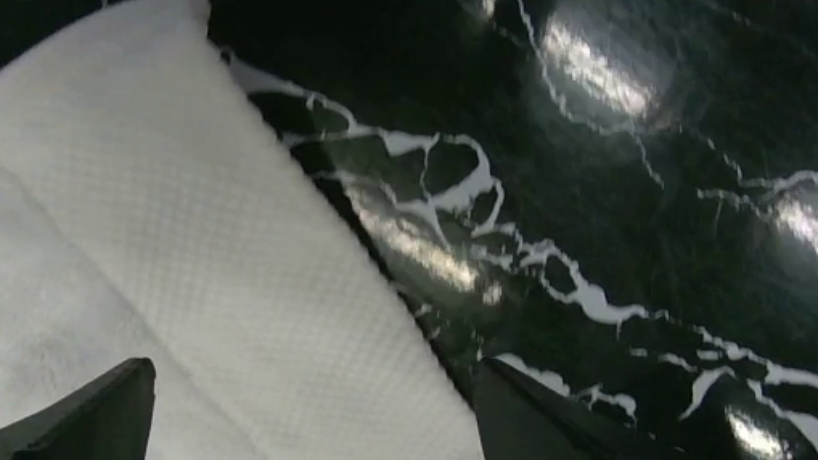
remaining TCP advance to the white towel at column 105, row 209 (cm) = 5.2
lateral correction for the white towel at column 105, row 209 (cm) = left: 5.9
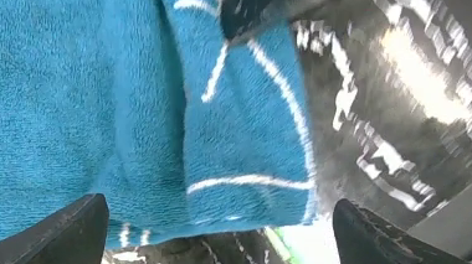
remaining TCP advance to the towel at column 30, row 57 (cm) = 10.6
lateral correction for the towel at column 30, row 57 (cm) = left: 9.5
